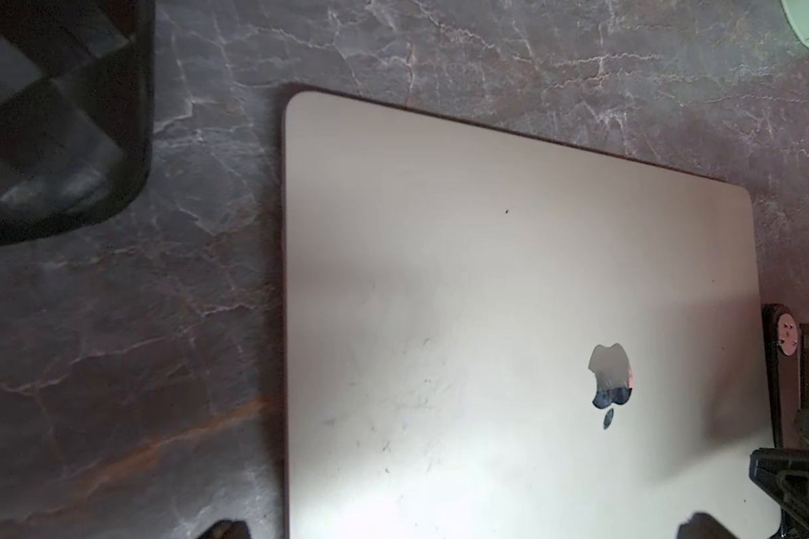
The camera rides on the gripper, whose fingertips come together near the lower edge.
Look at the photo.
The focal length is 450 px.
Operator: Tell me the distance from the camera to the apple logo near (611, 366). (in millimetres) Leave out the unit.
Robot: 229
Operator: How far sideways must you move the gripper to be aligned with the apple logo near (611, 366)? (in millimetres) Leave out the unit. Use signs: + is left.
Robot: -76
